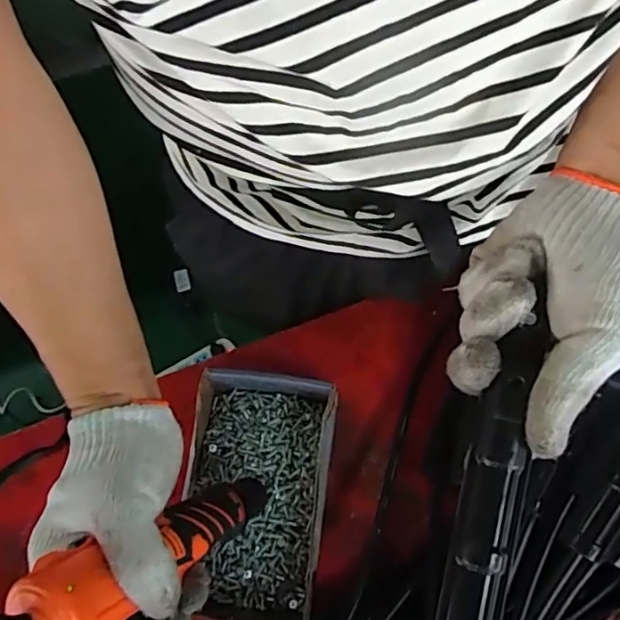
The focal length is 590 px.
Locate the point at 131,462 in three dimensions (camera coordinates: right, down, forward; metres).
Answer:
(-0.098, 0.084, 0.324)

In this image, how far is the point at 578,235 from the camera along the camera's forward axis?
28.7cm

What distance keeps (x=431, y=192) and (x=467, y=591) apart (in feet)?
0.667

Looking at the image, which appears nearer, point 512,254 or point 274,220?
point 512,254

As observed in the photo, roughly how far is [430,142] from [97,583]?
274 millimetres

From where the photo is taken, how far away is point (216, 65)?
0.266 metres

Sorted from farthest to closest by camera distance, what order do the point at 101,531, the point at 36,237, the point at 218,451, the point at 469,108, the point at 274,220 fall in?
the point at 218,451 > the point at 274,220 > the point at 36,237 > the point at 101,531 > the point at 469,108

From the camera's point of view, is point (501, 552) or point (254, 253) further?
point (254, 253)

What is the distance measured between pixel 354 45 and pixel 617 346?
18.0 cm

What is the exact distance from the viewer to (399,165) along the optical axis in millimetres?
294

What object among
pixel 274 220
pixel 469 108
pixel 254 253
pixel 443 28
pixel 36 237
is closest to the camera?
pixel 443 28

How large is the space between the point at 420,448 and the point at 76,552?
30.6 cm

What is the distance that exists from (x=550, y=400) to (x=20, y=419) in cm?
130.2

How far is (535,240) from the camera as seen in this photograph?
299 millimetres

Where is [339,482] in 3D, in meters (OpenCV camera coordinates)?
(0.028, 0.160, 0.543)

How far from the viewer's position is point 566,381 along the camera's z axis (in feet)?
0.915

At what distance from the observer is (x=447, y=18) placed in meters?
0.244

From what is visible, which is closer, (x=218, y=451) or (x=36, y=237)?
(x=36, y=237)

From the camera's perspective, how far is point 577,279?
0.280 meters

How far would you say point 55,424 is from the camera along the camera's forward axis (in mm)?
576

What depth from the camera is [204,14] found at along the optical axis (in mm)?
237

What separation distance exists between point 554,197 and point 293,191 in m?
0.153

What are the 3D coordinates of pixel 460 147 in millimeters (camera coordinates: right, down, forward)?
(74, -79, 286)
